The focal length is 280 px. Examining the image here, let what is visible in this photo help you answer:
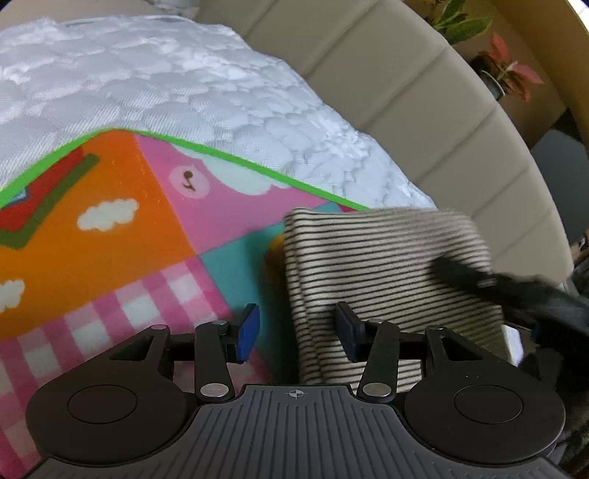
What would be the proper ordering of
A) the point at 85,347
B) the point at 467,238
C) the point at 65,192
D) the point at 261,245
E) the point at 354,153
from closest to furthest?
1. the point at 85,347
2. the point at 65,192
3. the point at 467,238
4. the point at 261,245
5. the point at 354,153

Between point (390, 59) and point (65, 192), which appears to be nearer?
point (65, 192)

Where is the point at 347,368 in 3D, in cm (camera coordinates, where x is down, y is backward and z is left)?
(6.1, -12.4, -2.5)

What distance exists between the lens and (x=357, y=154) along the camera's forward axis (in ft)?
1.529

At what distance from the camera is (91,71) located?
7.17 inches

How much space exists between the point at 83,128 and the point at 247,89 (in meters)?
0.257

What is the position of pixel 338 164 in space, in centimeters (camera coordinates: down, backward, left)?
(-11.7, -39.1, -6.4)

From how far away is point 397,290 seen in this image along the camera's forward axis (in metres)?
0.153

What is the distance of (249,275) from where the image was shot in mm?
175

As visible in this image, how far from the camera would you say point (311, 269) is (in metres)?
0.147

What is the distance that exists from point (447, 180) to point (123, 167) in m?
0.674

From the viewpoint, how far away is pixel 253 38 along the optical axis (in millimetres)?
512

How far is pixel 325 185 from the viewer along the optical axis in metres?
0.324

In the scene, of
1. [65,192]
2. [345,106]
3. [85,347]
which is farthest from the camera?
[345,106]

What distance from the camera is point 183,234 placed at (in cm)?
15.6

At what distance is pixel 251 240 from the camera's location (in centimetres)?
19.2

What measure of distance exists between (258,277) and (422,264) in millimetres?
106

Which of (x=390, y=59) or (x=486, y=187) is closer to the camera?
(x=390, y=59)

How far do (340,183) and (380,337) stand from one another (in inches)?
11.55

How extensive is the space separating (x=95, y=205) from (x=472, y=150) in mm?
712

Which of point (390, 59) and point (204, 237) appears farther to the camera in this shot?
point (390, 59)

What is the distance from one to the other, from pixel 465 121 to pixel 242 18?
58.0 cm

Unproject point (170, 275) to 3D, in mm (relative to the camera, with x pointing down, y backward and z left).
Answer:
(17, -137, 67)
